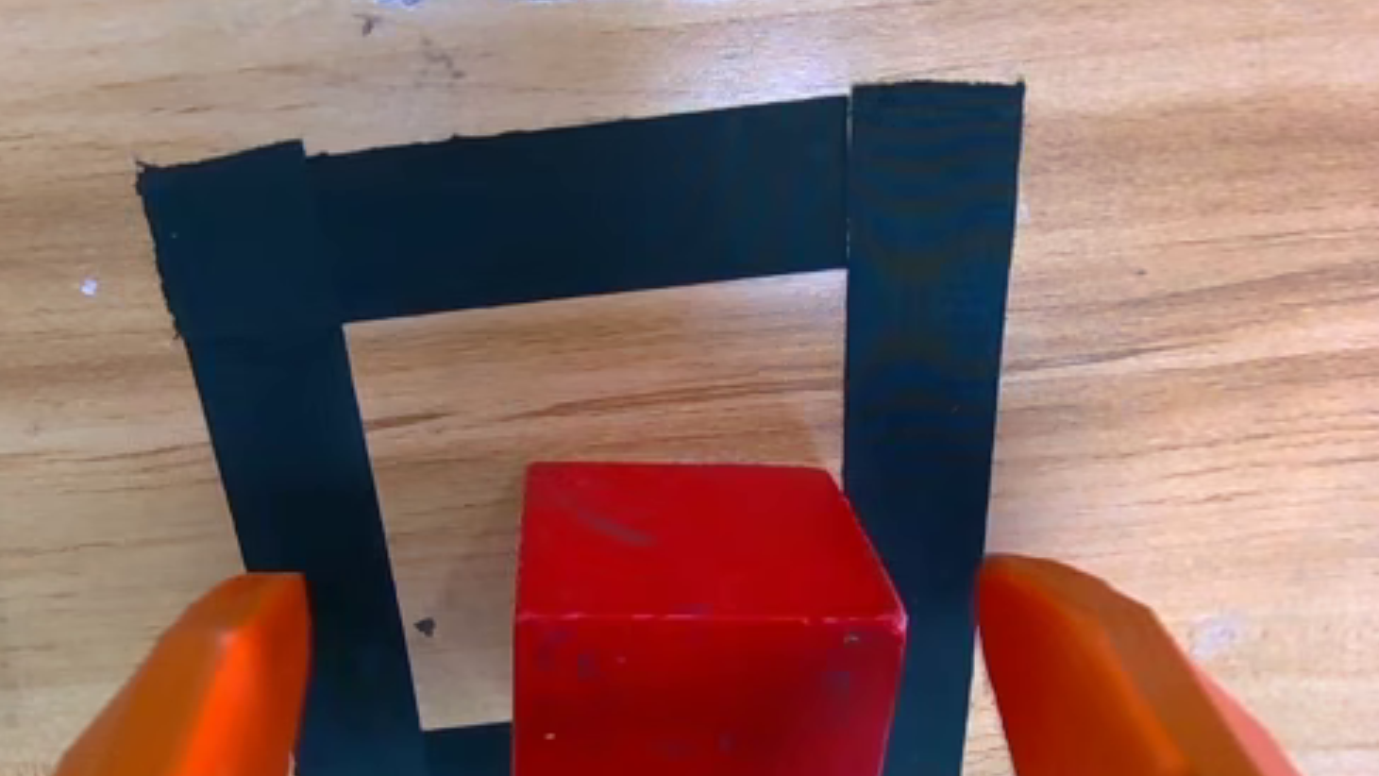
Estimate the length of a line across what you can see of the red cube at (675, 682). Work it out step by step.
Actual span ≈ 3.8 cm
Endpoints: (512, 680), (895, 687)
Span in pixels = √((895 − 512)² + (687 − 680)²) = 383 px
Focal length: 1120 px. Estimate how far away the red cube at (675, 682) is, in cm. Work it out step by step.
Distance from the camera = focal length × actual span ÷ span in pixels = 1120 × 3.8 ÷ 383 = 11.1 cm
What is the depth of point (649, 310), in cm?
13.7
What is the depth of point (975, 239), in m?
0.134
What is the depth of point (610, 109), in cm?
12.6
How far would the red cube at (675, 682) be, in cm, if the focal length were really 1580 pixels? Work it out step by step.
Distance from the camera = focal length × actual span ÷ span in pixels = 1580 × 3.8 ÷ 383 = 15.7 cm
